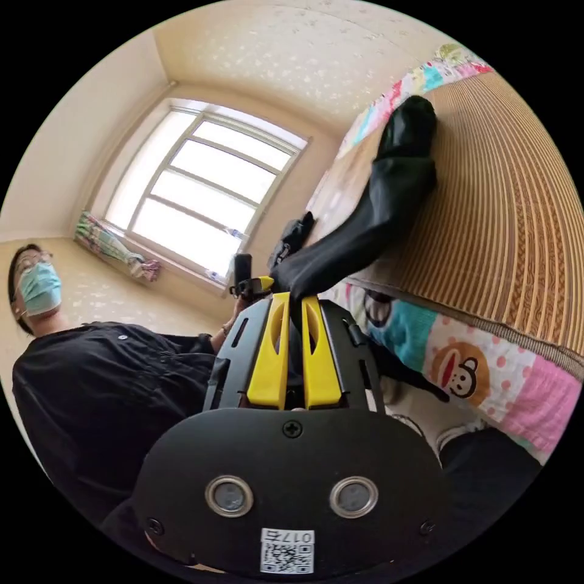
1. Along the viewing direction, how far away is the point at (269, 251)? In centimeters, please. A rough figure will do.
About 158 cm
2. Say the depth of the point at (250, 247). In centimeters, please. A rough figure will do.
About 155 cm
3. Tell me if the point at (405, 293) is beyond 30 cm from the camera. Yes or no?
No
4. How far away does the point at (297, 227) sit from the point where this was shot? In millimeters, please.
About 778 mm
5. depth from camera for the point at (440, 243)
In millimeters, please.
About 161 mm
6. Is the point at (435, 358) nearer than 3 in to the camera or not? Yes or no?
No
